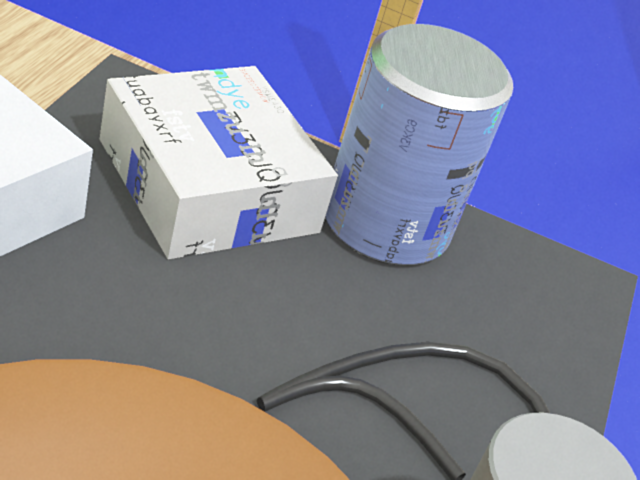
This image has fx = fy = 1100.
Could you check if point (30, 367) is closer to the camera than 20 centimeters?
=> no
Could you check if the can at pixel (416, 142) is closer to the camera than 80 centimeters?
=> yes
Could you check if point (157, 326) is closer to the camera than 100 centimeters?
=> yes
Could you check if the box at pixel (214, 160) is closer to the camera than 30 centimeters?
=> no
Could you check if point (344, 91) is closer to the camera than 100 centimeters?
=> no
